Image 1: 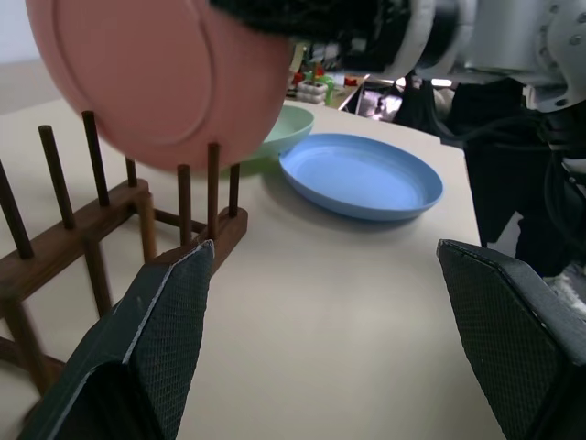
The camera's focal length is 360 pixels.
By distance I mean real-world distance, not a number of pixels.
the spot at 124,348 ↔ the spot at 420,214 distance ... 397 mm
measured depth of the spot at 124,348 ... 58 mm
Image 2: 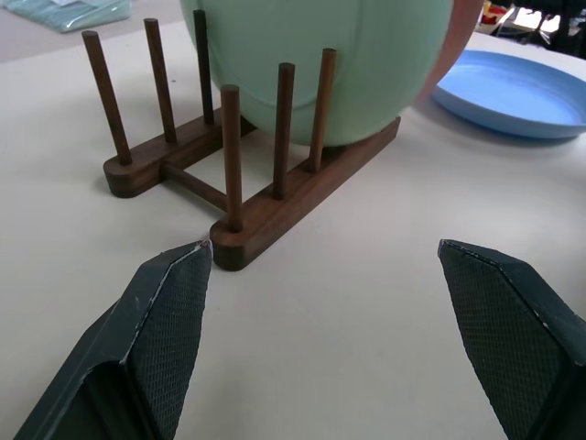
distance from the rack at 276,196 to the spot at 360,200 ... 72 mm
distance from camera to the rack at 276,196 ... 227 mm
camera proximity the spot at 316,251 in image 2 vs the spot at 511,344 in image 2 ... the spot at 511,344 in image 2
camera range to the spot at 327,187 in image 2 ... 258 mm
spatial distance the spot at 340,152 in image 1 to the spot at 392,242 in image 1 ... 205 mm
